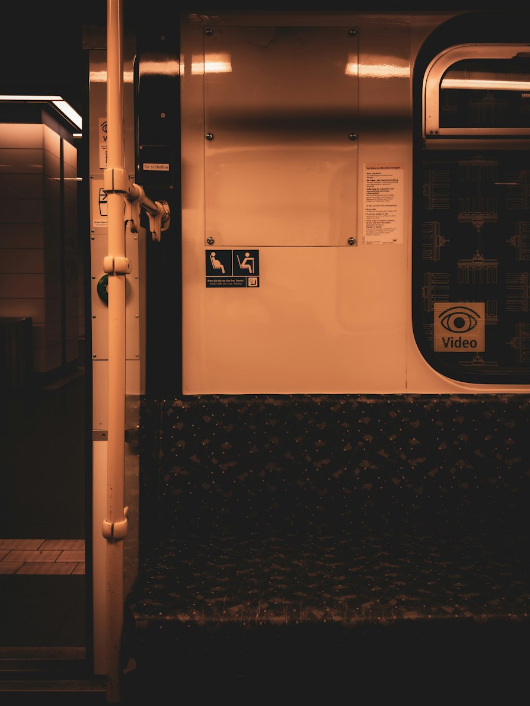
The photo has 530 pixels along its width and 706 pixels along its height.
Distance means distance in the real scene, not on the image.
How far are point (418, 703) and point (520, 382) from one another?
1197 millimetres

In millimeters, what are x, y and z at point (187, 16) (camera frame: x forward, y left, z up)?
(2188, 287, 1234)

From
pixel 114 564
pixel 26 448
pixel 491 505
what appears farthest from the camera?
pixel 26 448

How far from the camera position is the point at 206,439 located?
2112 mm

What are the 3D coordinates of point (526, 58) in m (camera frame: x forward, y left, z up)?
(2.24, -0.98, 1.10)

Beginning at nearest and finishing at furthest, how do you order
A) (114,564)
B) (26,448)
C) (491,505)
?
1. (114,564)
2. (491,505)
3. (26,448)

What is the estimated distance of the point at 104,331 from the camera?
2.14 m

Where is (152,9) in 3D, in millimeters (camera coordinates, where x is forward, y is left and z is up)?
(2140, 404, 1235)

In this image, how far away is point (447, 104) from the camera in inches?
87.5

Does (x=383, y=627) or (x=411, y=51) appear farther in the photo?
(x=411, y=51)

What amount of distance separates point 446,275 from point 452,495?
827mm

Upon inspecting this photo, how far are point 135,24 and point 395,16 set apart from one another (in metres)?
0.95

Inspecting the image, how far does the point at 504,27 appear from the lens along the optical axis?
2222 mm

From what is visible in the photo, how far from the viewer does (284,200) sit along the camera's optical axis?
2.22 m

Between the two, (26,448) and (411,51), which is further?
(26,448)

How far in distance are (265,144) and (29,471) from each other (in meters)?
3.62

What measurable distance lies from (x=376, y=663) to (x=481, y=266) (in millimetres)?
1466

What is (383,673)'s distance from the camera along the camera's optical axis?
1.65 m

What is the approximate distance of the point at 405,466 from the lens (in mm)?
2126

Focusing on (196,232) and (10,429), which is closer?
(196,232)

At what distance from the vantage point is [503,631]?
1.61 m

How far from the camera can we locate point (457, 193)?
88.7 inches

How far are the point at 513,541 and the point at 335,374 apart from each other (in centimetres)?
84
